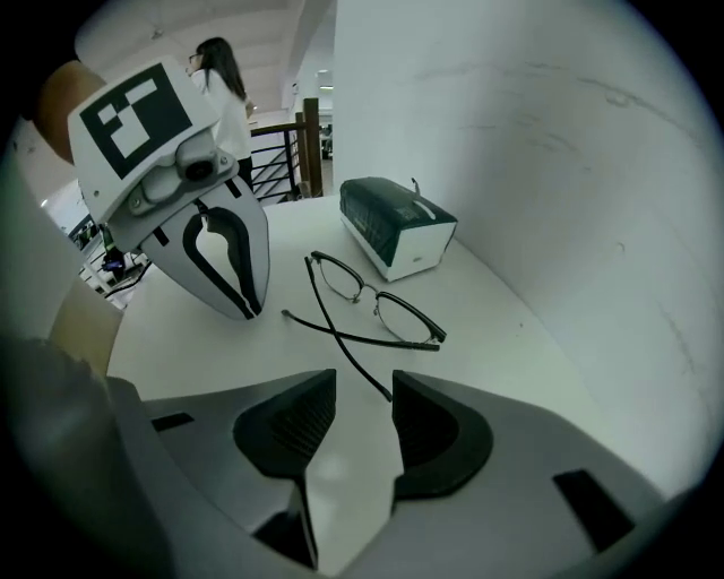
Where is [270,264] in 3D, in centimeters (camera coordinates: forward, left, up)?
(22.6, 13.5, 3.6)

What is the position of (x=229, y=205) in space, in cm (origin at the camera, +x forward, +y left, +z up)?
(10.4, 10.5, 6.5)

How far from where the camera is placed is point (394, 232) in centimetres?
15.7

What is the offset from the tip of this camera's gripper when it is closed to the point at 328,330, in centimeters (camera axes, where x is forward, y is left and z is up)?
(5.6, 2.9, 1.2)

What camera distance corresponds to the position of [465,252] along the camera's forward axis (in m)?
0.253

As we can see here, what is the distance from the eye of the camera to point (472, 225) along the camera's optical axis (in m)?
0.241

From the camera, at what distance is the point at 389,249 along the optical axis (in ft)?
0.562

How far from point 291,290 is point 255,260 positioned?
0.072 meters

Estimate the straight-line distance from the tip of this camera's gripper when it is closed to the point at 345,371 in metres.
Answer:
0.038

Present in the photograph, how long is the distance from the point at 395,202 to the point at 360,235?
7.0 centimetres

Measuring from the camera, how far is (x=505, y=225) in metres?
0.190

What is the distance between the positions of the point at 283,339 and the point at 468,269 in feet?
0.840

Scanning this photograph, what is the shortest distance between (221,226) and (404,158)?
0.390 meters

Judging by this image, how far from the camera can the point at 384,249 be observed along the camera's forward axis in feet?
0.592

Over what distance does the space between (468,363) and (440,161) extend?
0.324 meters

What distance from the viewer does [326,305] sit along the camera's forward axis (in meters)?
0.183

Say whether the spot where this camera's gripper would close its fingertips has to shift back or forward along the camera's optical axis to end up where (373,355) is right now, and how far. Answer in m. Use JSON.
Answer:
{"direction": "forward", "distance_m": 0.042}

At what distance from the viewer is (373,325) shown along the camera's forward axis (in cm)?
16.9

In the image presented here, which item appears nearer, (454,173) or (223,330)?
(223,330)

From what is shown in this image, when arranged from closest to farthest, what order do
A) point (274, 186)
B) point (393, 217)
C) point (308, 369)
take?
point (308, 369) < point (393, 217) < point (274, 186)

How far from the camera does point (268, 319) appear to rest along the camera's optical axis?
16.8cm

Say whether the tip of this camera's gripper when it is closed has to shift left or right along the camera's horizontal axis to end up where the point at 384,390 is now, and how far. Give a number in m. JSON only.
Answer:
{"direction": "right", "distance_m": 0.023}

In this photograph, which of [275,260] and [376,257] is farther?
[275,260]

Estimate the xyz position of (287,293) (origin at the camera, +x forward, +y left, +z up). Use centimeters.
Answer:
(19.2, 9.2, -0.5)

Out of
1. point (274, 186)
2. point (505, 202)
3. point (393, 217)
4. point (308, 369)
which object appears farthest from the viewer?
point (274, 186)

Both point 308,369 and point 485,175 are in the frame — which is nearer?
point 308,369

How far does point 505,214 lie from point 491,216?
22mm
